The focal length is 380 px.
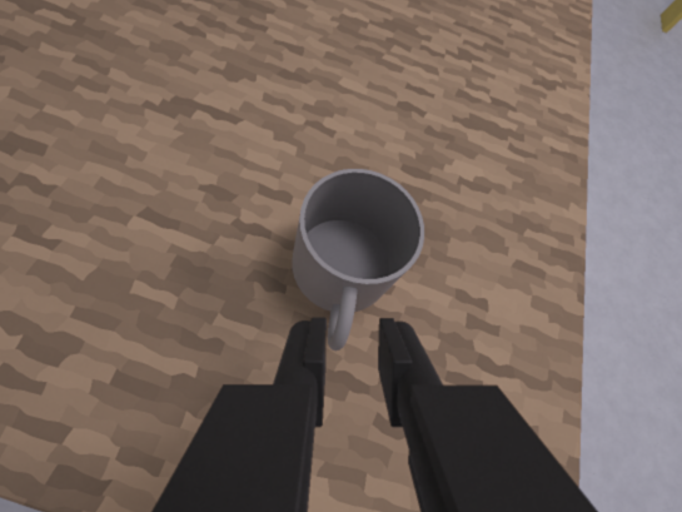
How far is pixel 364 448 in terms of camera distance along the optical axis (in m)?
0.281

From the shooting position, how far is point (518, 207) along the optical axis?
0.387 meters

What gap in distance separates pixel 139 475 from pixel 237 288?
134 millimetres

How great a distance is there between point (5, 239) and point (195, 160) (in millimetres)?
150

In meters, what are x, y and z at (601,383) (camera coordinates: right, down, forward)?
(0.855, 0.418, 1.277)

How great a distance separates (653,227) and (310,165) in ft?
5.890

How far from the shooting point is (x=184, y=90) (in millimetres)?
366

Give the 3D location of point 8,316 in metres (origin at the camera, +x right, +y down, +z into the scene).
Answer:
(-0.231, 0.041, 0.271)

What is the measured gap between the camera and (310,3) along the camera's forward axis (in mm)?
445

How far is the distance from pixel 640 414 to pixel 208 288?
151.8cm

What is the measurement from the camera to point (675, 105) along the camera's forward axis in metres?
1.911

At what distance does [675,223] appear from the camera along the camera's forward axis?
1606 millimetres

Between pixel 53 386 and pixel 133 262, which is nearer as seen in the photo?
pixel 53 386

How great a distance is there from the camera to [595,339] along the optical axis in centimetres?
133.2

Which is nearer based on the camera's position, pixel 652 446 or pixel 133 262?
pixel 133 262

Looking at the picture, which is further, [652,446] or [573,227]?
[652,446]

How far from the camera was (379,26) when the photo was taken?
45.1 cm

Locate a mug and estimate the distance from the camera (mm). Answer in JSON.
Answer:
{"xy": [354, 243], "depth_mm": 334}
